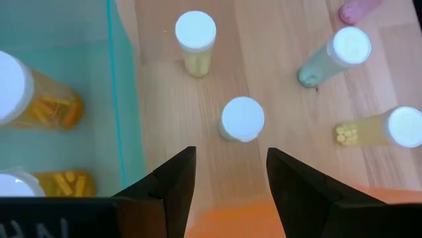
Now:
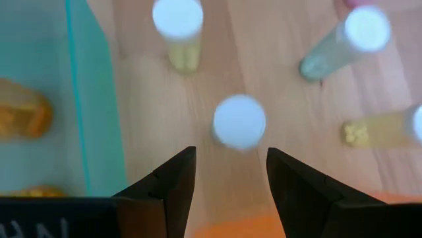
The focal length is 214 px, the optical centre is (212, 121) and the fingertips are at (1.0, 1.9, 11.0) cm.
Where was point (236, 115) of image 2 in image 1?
[240, 113]
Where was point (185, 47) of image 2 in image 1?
[199, 57]
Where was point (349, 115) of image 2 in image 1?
[341, 117]
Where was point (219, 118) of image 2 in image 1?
[226, 116]
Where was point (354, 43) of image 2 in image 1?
[341, 57]
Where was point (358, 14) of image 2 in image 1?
[344, 33]
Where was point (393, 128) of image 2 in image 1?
[377, 130]
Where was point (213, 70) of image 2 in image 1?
[222, 75]
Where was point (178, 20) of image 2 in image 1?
[195, 35]
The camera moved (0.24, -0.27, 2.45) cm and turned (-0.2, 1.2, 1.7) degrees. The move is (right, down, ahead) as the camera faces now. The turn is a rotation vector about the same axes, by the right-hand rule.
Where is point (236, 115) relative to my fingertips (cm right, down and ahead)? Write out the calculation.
Same point in image 1: (240, 113)
Lens distortion: small
Corrected for the turn = (240, 113) rotated by (0.2, -1.2, -1.7) degrees = (235, 112)
Disparity in y = 112 - 115 = -3 px, too small to triangulate
Depth ~ 10.3 cm
Right of the camera = (x - centre x) * depth / focal length = (236 - 212) * 10.3 / 214 = 1.2 cm
Down from the camera = (y - centre y) * depth / focal length = (115 - 121) * 10.3 / 214 = -0.3 cm
From the fingertips = (right, down, depth) - fingertips = (1.2, -0.3, 10.3) - (1.0, 1.9, 11.0) = (0.2, -2.2, -0.7) cm
Between the fingers? no
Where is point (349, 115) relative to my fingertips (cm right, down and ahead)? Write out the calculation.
Same point in image 1: (341, 117)
Lens distortion: small
Corrected for the turn = (341, 117) rotated by (0.2, -1.2, -1.7) degrees = (335, 113)
Disparity in x = 335 - 349 = -14 px
Pixels from centre = 335 - 212 = 123 px
Depth = (focal length * move right - pixels from centre * move ahead) / disparity = (214 * 0.24 - 123 * 2.45) / (-14) = (51.36 - 301.35) / (-14) = -249.99 / (-14) = 17.9 cm
Right of the camera = (x - centre x) * depth / focal length = (349 - 212) * 17.9 / 214 = 11.5 cm
Down from the camera = (y - centre y) * depth / focal length = (115 - 121) * 17.9 / 214 = -0.5 cm
From the fingertips = (right, down, depth) - fingertips = (11.5, -0.5, 17.9) - (1.0, 1.9, 11.0) = (10.5, -2.4, 6.9) cm
Between the fingers? no
